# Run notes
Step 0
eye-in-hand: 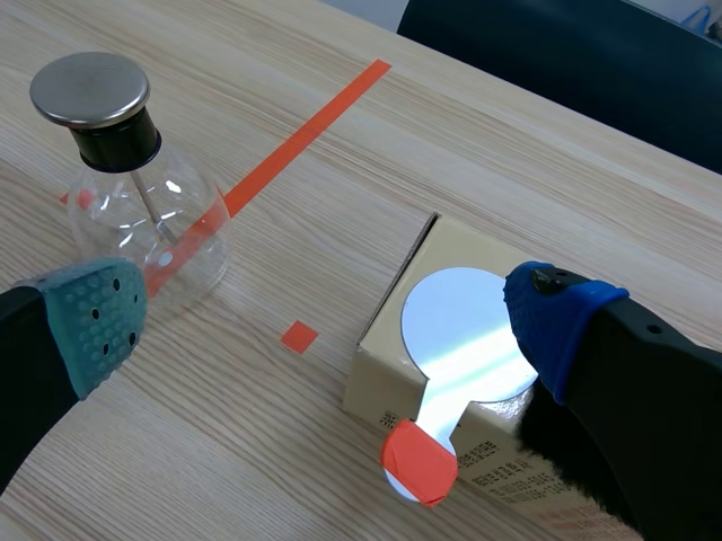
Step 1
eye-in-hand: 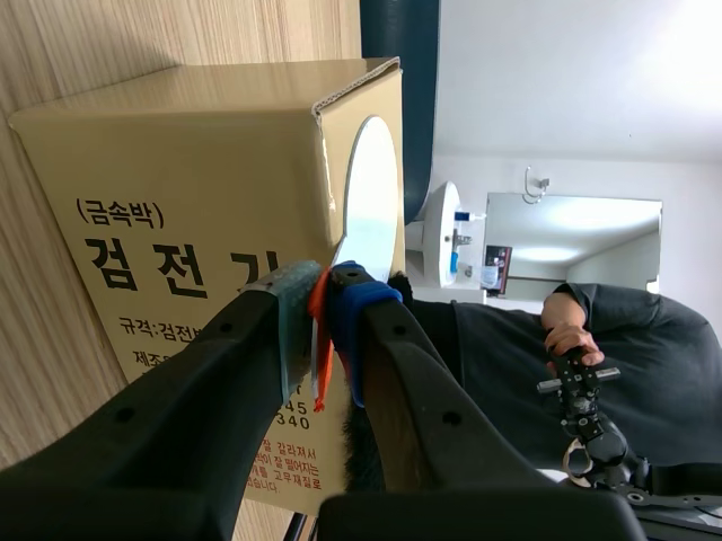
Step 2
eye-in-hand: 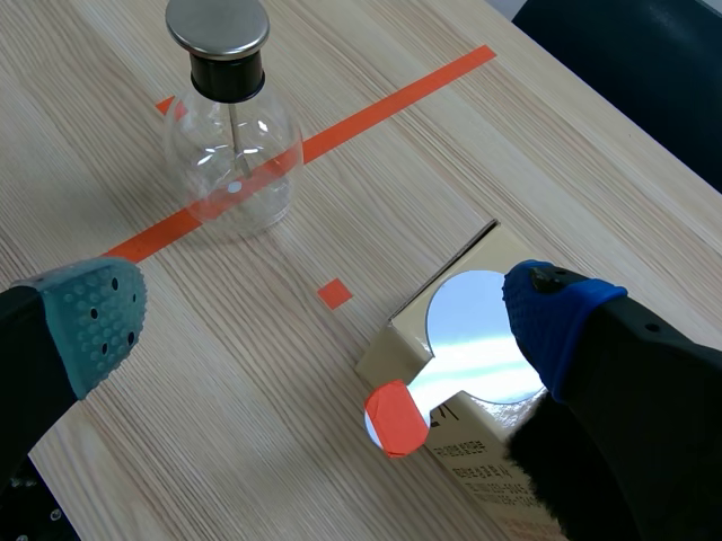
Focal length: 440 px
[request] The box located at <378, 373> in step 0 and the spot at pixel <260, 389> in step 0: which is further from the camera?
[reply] It would be the spot at pixel <260, 389> in step 0.
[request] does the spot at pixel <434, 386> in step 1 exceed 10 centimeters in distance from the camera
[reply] no
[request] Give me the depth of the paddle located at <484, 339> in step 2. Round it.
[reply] Approximately 22 centimeters.
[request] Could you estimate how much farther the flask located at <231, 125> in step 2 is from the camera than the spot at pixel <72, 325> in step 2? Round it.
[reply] Close to 17 centimeters.
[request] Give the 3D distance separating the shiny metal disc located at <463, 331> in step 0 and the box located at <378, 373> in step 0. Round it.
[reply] I'd say 4 centimeters.
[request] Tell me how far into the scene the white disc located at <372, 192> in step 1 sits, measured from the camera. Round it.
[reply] I'd estimate 15 centimeters.
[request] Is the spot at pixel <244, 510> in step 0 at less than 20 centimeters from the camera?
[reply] no
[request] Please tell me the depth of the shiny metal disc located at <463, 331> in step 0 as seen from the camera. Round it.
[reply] Around 21 centimeters.
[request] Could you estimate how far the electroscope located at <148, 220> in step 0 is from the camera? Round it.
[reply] 25 centimeters from the camera.
